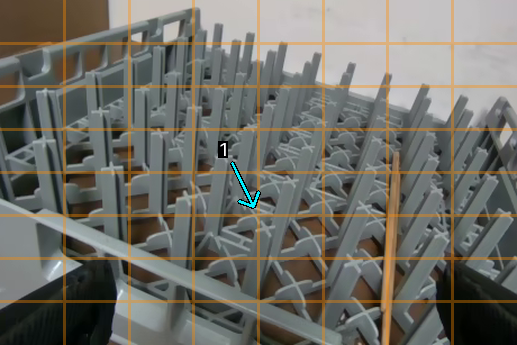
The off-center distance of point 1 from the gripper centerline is 2 centimetres to the left.
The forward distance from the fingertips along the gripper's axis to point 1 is 22 centimetres.
